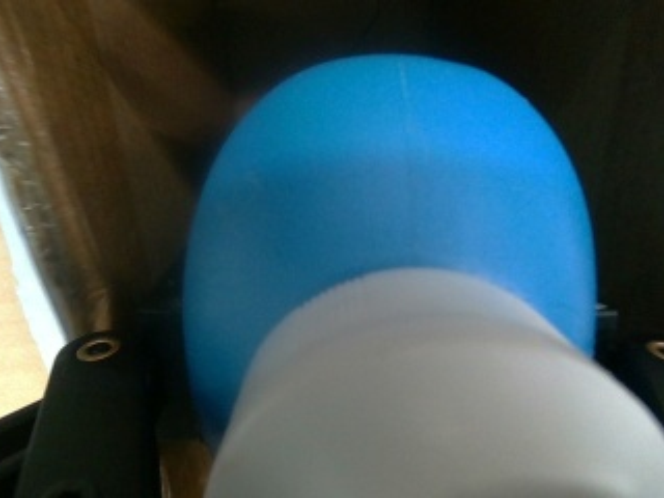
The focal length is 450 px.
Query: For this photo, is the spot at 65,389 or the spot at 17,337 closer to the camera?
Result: the spot at 65,389
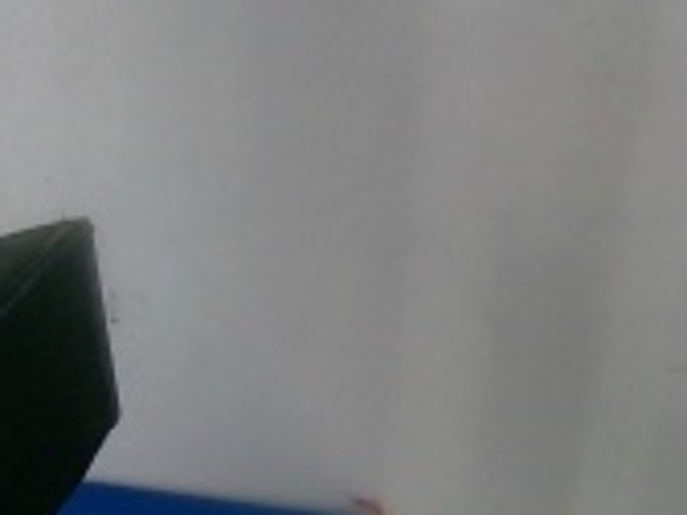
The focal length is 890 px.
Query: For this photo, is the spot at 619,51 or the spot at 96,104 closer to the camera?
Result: the spot at 619,51
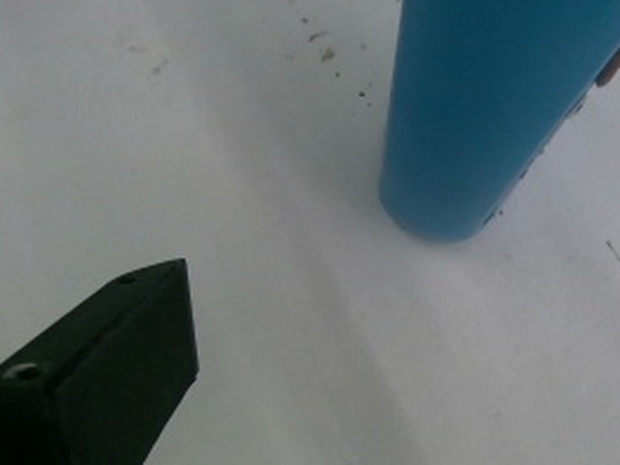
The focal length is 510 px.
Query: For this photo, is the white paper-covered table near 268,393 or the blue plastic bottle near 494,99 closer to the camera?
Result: the blue plastic bottle
